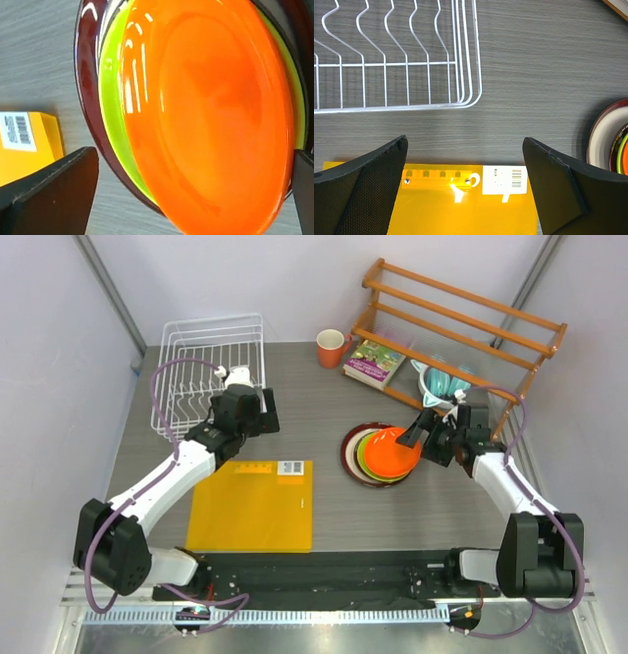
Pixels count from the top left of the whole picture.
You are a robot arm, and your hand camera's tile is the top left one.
| tool tip to the orange plate seen at (207, 103) along axis (inches) | 1.8 |
